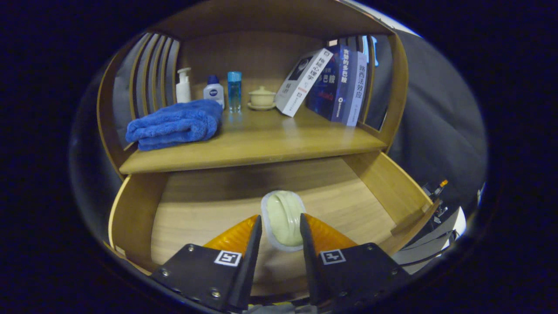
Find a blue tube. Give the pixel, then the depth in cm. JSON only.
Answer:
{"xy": [234, 90], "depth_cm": 34.0}

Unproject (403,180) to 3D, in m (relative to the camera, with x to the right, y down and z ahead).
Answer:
(0.235, 0.041, 0.204)

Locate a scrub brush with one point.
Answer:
(283, 220)

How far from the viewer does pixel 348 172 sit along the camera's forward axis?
13.91 inches

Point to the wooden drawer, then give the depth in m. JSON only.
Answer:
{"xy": [375, 183], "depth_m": 0.281}

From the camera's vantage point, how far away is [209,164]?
0.170m

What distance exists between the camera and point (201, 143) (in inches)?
8.20

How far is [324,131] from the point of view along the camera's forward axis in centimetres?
28.3

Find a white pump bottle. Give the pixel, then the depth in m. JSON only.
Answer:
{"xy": [183, 85], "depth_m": 0.275}

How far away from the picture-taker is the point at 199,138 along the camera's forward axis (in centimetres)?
20.3

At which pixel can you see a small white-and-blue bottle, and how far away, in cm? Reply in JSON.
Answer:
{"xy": [214, 90], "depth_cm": 33.2}

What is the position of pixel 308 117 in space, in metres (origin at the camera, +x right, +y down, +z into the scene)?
(0.069, -0.137, 0.362)

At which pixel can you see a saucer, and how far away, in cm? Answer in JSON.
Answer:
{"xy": [261, 107], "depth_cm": 37.3}

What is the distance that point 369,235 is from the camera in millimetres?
193

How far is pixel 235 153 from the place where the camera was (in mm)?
187

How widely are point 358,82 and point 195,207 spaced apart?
47.9 cm

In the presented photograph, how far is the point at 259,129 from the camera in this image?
266 mm

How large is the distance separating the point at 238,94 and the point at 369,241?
51.2 cm

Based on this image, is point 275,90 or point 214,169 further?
point 275,90

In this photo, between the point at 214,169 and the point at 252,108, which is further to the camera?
the point at 252,108

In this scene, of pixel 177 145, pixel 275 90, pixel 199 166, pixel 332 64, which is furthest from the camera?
pixel 275 90

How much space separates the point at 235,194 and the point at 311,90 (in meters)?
0.421

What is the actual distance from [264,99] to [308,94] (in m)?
0.175
